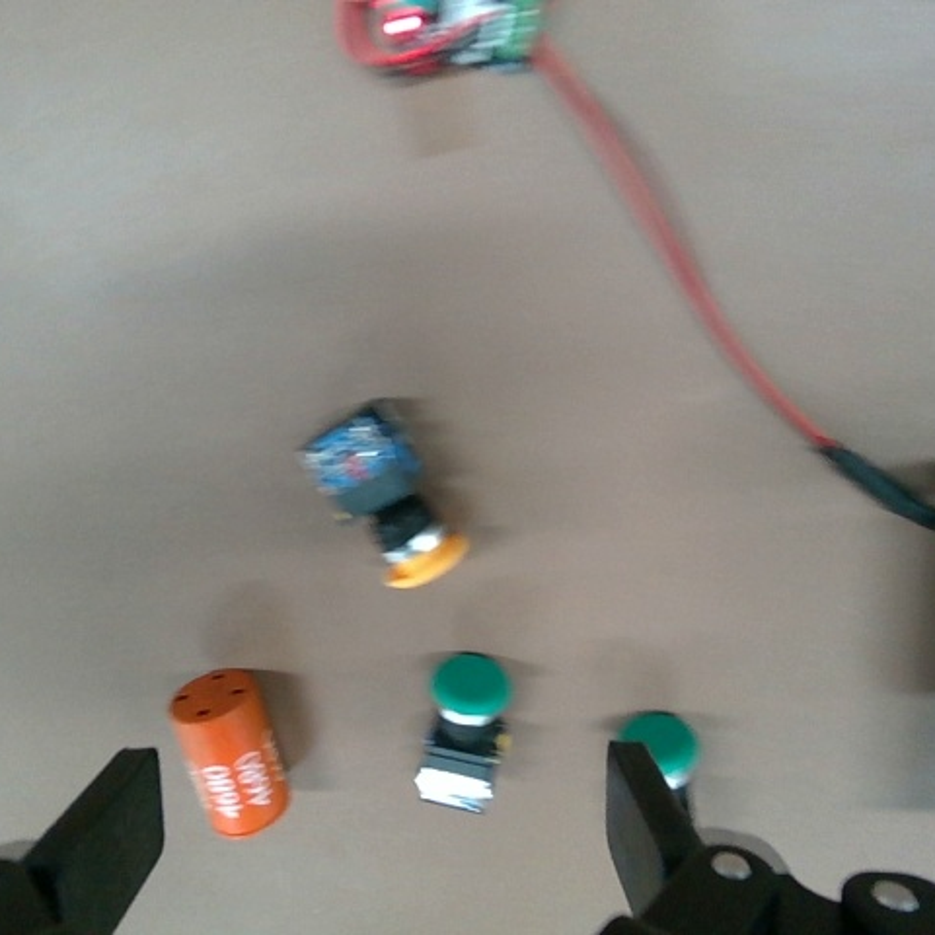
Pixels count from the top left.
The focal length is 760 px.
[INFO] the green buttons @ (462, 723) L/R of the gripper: right
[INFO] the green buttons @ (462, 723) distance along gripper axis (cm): 19.4
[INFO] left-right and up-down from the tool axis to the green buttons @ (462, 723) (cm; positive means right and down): 2.2, 7.4
